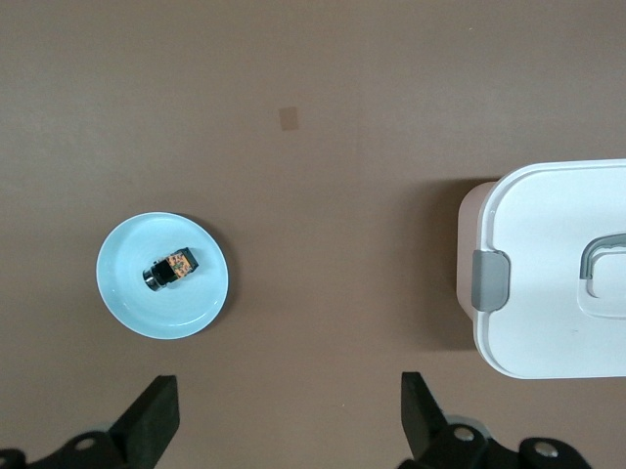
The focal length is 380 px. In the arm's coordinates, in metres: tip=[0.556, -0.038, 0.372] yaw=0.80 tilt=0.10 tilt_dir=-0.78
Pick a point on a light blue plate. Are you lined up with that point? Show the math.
Light blue plate: pixel (174, 312)
Spot straight below the gripper: (309, 232)
Gap right in the image ≈ -0.202 m
Gap up in the image ≈ -0.114 m
Image right, in the arm's axes = (cos(yaw), sin(yaw)) = (cos(0.80), sin(0.80)) = (0.697, 0.717)
Image up, in the arm's axes = (-sin(yaw), cos(yaw)) = (-0.717, 0.697)
Move = gap right × image right + gap up × image up = -0.202 × (0.697, 0.717) + (-0.114) × (-0.717, 0.697) = (-0.059, -0.224) m
Target = tip + move = (0.556, -0.038) + (-0.059, -0.224) = (0.497, -0.262) m
Length of the move = √((-0.059)² + (-0.224)²) = 0.232 m
Lined up (within 0.02 m)? 0.232 ≥ 0.02, so no
